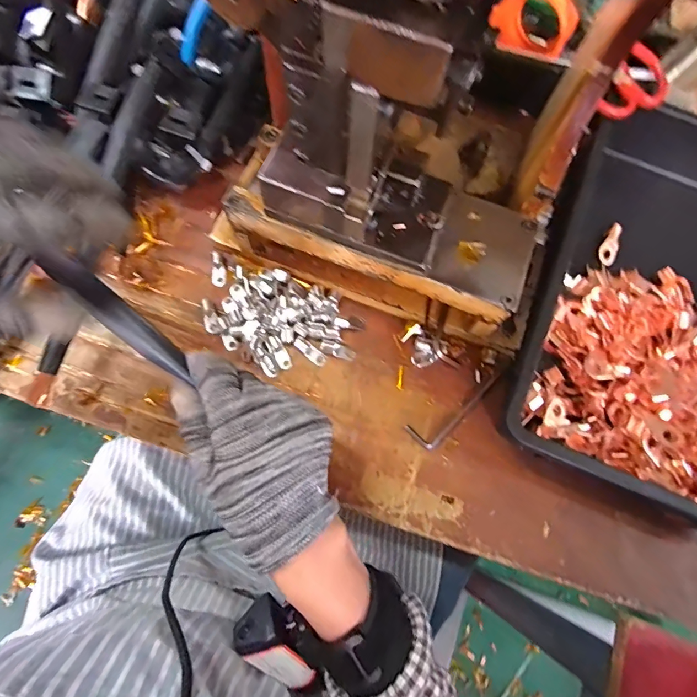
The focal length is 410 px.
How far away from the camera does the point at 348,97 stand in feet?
0.640

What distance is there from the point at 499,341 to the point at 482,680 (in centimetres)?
92.4

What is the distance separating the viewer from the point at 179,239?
40.8cm

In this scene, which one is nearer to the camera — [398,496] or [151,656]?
[151,656]

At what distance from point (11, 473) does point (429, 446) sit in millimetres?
1130

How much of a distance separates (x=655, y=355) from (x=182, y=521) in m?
0.491

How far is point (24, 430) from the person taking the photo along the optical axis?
1.021 metres

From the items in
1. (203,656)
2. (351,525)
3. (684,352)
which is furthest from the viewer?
(351,525)

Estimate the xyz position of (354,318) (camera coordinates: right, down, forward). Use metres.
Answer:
(0.005, -0.027, 0.378)

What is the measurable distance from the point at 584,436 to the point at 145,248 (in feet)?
1.415

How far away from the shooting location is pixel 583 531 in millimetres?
342

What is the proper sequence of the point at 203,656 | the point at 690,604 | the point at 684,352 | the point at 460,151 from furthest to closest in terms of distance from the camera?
the point at 460,151, the point at 684,352, the point at 690,604, the point at 203,656

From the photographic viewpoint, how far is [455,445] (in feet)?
1.158

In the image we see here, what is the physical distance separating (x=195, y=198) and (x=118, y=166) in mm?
94

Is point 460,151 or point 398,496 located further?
point 460,151

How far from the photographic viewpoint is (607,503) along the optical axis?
34.5 centimetres

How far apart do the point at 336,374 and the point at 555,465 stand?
203 millimetres

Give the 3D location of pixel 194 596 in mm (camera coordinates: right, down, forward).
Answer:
(-136, 219, 362)

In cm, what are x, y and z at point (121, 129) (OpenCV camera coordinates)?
(-18.7, -18.0, 33.7)

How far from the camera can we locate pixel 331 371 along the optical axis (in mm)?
370

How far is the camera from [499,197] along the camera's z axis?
1.348 feet

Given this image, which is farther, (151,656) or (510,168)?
(510,168)

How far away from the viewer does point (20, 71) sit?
0.341 metres
